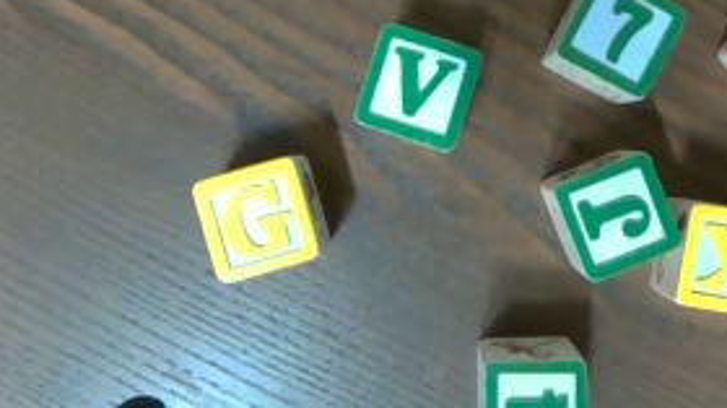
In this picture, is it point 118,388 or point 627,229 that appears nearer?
point 627,229

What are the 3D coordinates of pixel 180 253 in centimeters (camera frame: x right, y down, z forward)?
(-5.7, 1.5, 27.9)

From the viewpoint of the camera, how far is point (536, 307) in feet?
0.90

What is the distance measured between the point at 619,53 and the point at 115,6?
158 millimetres

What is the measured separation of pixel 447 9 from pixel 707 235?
0.11 metres

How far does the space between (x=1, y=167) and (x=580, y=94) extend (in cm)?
18.6

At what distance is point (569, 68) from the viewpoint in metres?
0.25

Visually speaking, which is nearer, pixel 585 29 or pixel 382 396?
pixel 585 29

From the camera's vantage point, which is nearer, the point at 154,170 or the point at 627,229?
the point at 627,229

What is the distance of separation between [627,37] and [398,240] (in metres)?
0.10

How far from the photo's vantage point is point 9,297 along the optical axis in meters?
0.28

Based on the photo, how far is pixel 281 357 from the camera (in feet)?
0.92

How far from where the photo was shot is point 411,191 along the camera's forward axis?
27.3 cm

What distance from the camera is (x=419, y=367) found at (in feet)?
0.91

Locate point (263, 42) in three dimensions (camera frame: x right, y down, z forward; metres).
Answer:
(-0.031, -0.052, 0.273)

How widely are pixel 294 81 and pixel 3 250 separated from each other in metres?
0.11

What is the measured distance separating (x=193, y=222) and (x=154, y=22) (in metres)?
0.07

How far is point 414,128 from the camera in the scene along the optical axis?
241 millimetres

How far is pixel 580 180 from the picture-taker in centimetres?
23.9

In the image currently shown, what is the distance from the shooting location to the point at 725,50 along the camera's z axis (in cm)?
25.4

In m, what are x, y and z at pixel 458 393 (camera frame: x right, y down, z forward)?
(0.032, 0.061, 0.276)
